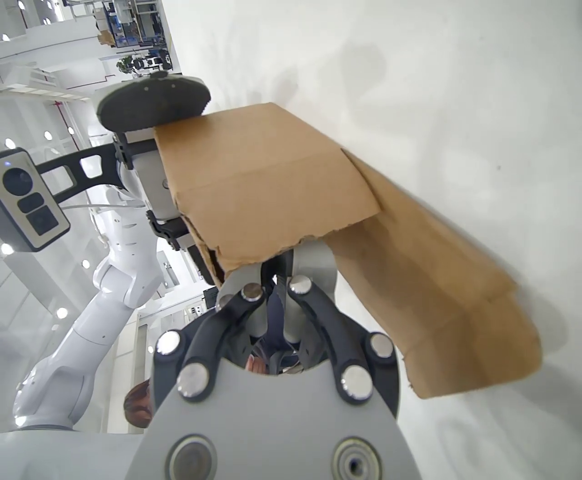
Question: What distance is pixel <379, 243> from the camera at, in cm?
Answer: 9.9 centimetres

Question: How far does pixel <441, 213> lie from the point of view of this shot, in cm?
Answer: 6.7 centimetres

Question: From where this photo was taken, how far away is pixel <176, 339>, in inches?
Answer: 2.7 inches

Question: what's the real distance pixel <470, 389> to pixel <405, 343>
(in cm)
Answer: 3.0 centimetres

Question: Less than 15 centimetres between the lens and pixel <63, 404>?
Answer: no

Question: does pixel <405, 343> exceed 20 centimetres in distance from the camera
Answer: no

